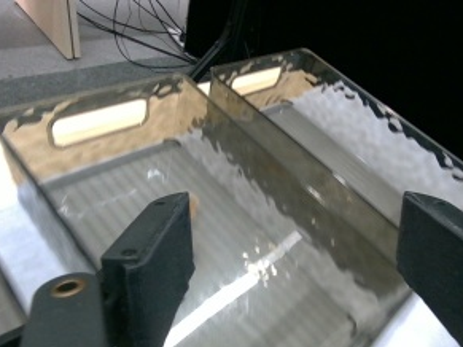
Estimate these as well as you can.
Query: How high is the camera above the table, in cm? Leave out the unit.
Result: 24.7
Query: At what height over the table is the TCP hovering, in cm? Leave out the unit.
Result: 16.5
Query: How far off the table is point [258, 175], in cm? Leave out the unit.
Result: 4.4
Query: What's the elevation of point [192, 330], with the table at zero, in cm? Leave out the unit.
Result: 0.0
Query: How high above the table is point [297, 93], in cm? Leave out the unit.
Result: 2.0
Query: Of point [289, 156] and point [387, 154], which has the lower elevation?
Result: point [387, 154]
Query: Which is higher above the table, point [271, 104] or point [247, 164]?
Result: point [247, 164]
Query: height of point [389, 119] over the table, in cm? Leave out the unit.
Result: 6.6
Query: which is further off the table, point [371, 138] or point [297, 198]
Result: point [297, 198]
